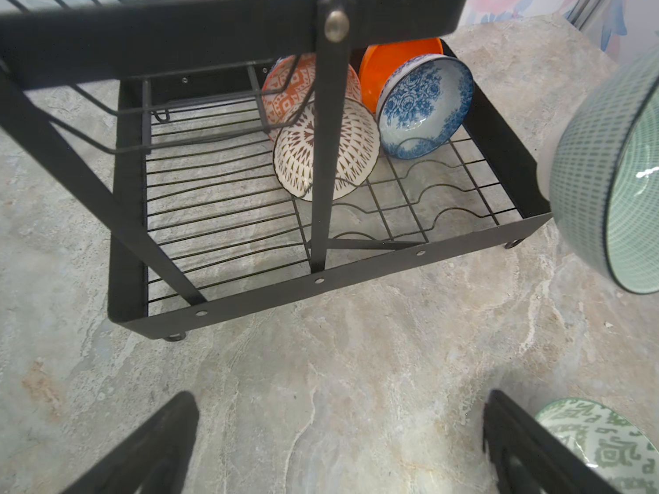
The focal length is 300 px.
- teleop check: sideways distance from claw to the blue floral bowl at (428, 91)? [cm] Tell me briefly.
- That's 11.5 centimetres right.
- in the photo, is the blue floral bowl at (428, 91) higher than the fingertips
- Yes.
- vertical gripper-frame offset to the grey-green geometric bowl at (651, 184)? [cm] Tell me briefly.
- It's 3.6 centimetres up.
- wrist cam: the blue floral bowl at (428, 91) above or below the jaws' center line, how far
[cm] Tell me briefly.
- Go 7.3 centimetres up.
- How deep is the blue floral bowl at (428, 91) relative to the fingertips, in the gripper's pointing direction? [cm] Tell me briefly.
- It's 34.5 centimetres.
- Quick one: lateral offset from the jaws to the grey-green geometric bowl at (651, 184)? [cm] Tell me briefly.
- 18.3 centimetres right or so.
